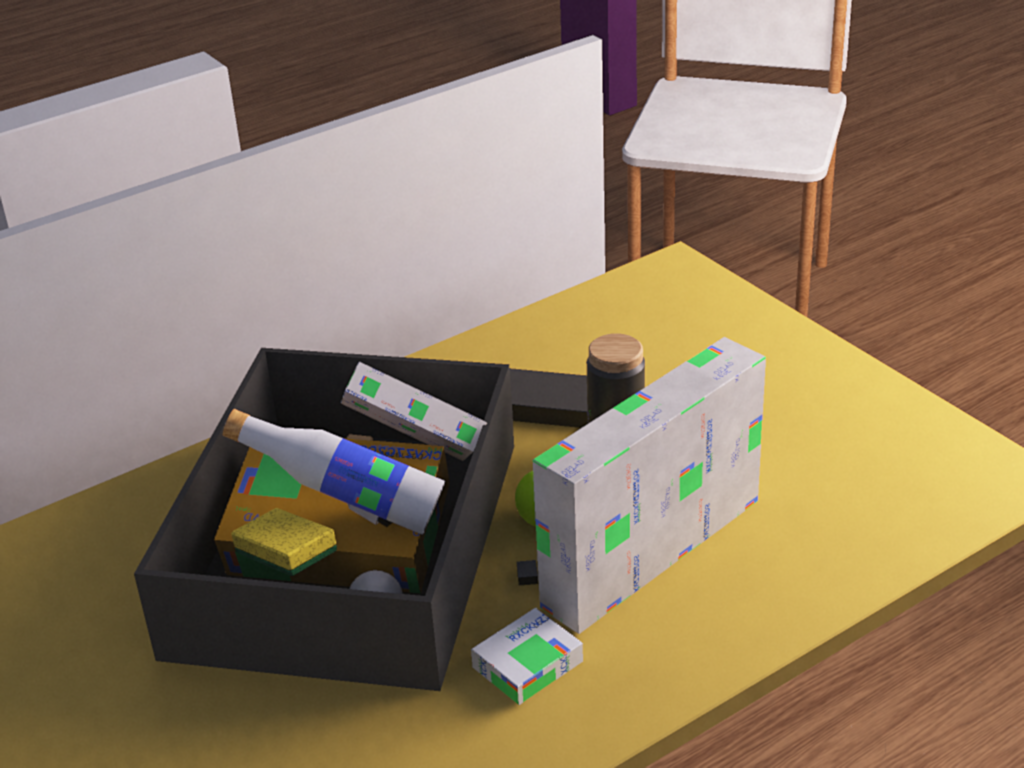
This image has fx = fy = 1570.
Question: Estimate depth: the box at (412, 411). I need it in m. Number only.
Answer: 1.70

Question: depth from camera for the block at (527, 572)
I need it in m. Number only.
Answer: 1.67

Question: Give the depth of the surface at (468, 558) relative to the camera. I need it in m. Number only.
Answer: 1.65

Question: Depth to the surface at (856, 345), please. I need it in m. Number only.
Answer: 3.55

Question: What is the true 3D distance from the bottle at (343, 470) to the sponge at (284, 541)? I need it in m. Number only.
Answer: 0.09

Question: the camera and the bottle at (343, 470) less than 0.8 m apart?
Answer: No.

